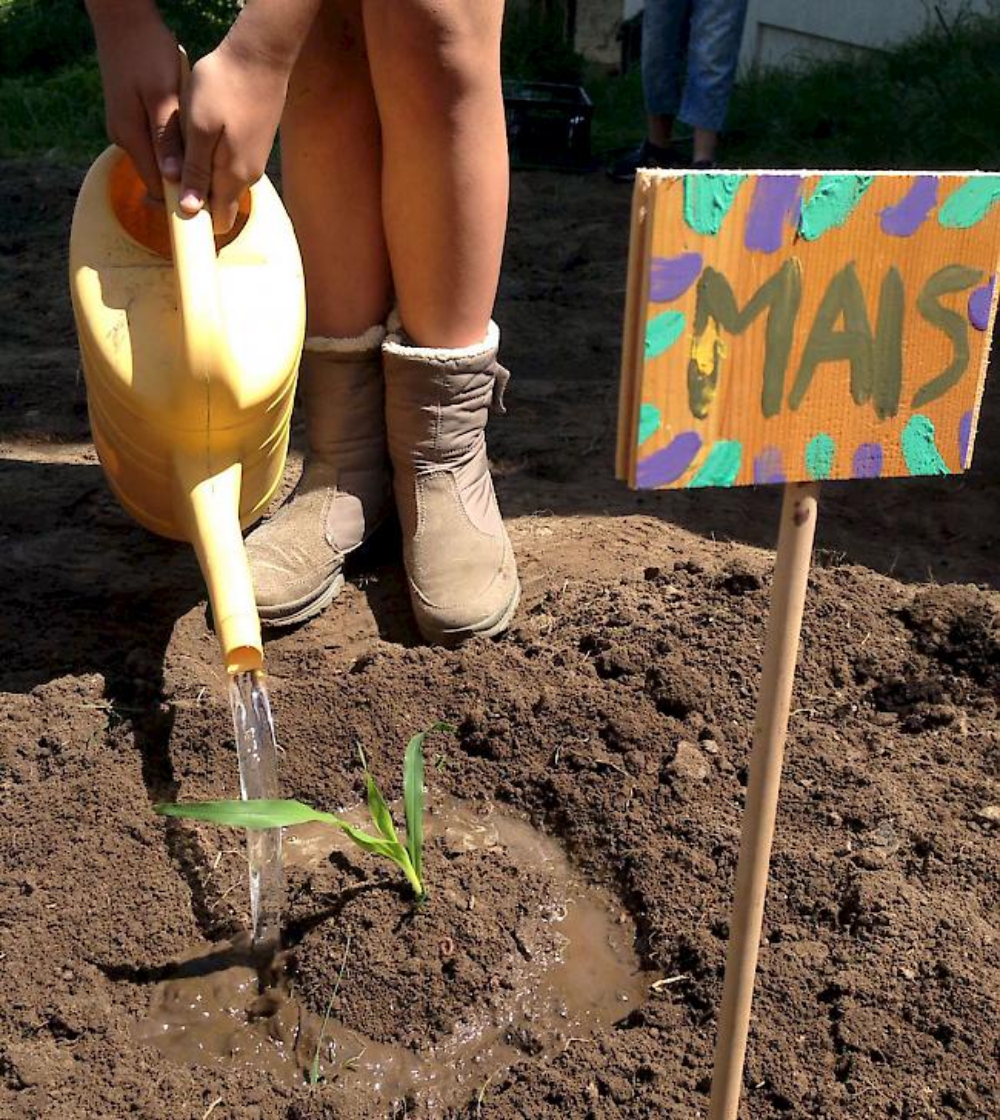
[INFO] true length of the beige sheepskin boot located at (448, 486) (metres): 0.3
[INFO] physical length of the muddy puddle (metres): 0.4
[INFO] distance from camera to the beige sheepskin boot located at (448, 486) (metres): 1.8
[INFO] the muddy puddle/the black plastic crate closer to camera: muddy puddle
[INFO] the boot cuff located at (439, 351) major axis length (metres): 0.1
